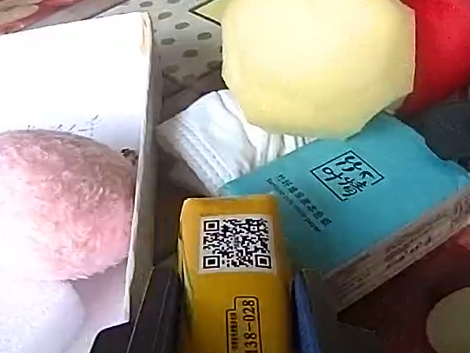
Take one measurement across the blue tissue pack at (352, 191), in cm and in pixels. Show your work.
Actual size ≈ 5.0 cm
Opposite edges: (319, 141), (403, 268)
Size in pixels = √((403 - 319)² + (268 - 141)²) = 152 px
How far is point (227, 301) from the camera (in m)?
0.111
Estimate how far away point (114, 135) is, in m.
0.242
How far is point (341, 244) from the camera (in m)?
0.148
